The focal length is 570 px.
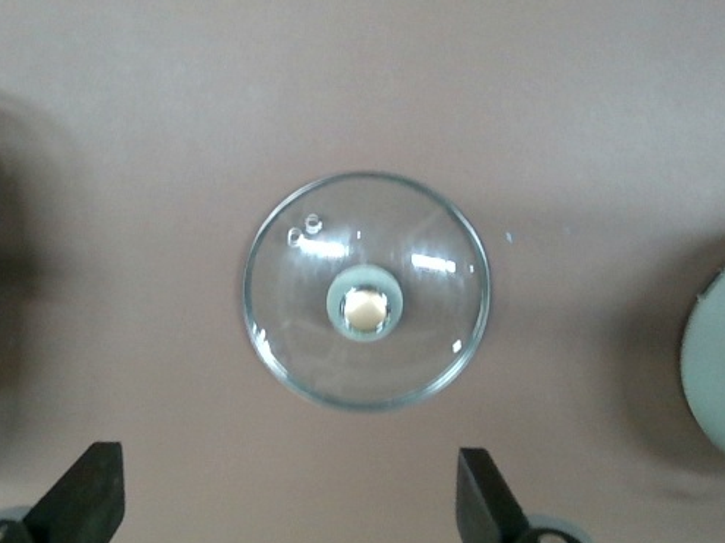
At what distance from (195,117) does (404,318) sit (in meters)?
0.278

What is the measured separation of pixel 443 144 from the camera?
53.3cm

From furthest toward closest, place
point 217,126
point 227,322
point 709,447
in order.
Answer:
point 709,447
point 227,322
point 217,126

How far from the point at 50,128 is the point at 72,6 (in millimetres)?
112

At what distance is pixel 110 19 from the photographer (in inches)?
19.59

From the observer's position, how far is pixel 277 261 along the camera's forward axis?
550 mm

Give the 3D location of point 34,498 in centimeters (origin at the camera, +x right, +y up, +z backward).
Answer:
(-35.7, -24.7, -59.4)

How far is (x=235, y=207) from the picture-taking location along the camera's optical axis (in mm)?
538

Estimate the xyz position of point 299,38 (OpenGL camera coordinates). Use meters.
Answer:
(-0.058, 0.211, -0.508)

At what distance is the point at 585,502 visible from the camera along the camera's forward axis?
0.612 meters

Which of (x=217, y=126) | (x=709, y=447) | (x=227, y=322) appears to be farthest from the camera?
(x=709, y=447)

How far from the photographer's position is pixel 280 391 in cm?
57.7

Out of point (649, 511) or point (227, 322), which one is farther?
point (649, 511)

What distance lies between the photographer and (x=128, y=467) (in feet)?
1.933

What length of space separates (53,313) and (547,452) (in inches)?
20.62

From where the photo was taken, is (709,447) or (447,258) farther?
(709,447)

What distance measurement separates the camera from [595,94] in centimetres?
52.8

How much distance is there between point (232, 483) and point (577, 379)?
0.373m

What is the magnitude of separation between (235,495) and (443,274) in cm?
32.1

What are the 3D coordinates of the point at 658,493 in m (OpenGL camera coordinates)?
(0.308, -0.232, -0.612)

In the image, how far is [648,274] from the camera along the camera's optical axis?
22.22 inches

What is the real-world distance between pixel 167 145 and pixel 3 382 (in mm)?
304
